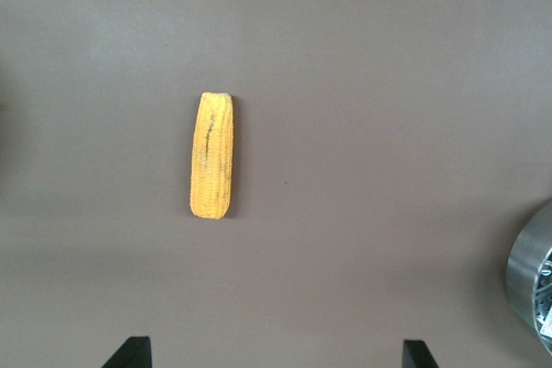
Can you estimate how wide the corn actually is (m)? Roughly is fine. about 0.05 m
So how far away from us is the corn in this picture (m)? Roughly is fine. about 0.51 m
